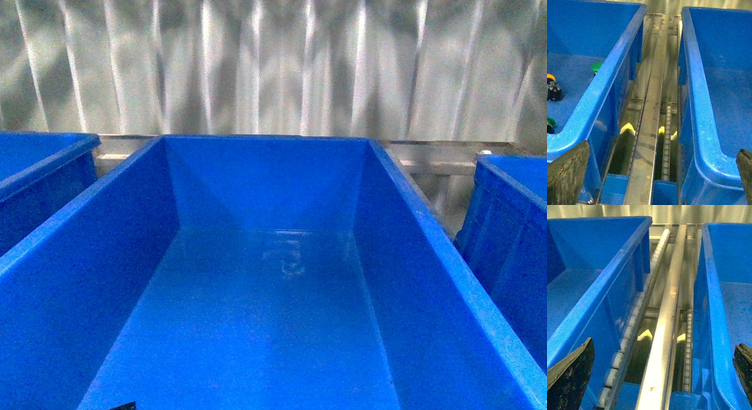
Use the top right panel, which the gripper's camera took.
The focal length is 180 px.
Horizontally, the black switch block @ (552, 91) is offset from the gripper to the left.
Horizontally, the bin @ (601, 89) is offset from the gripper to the left.
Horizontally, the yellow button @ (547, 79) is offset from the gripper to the left.
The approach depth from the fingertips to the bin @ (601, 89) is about 9.7 cm.
